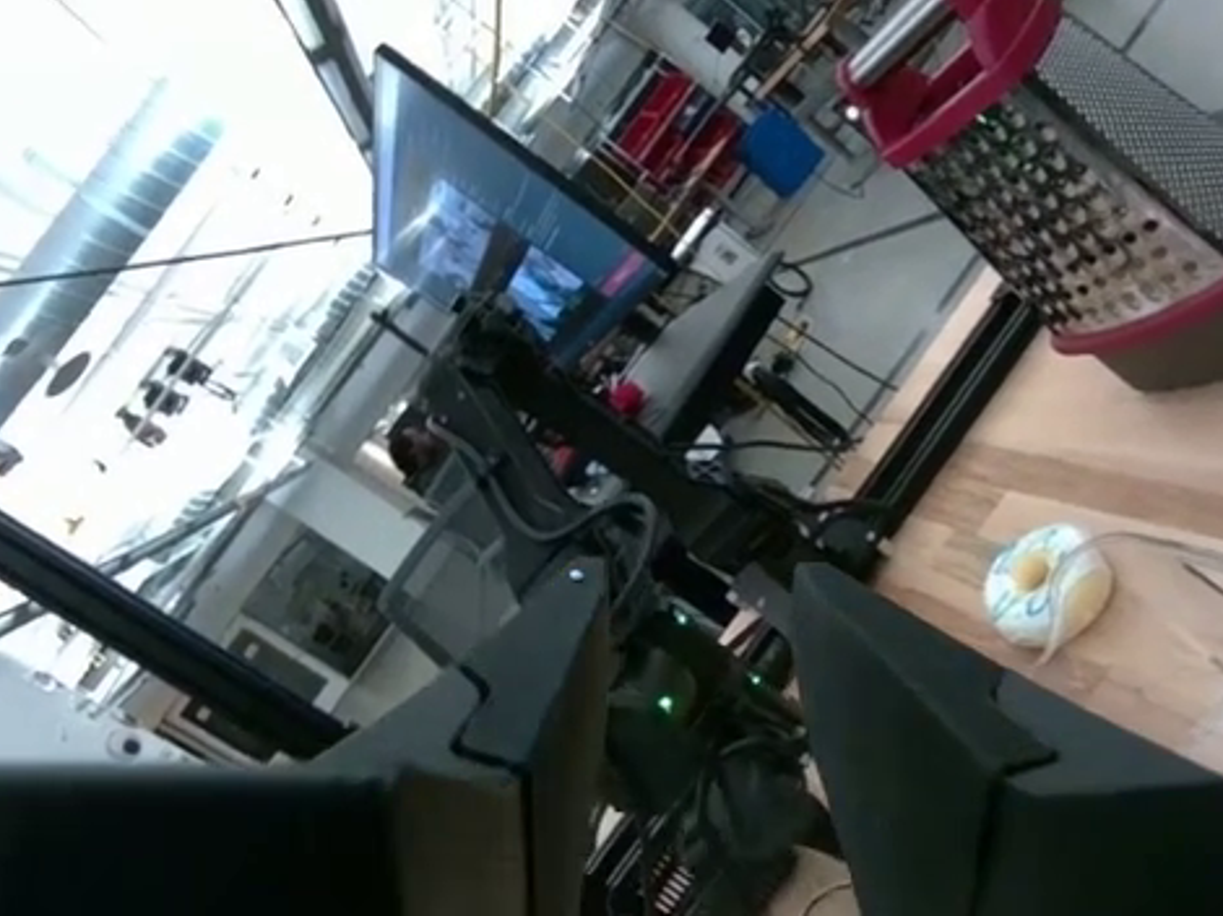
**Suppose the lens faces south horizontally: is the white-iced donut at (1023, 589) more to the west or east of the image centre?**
west

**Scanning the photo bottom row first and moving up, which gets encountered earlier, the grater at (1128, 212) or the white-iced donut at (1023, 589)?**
the white-iced donut

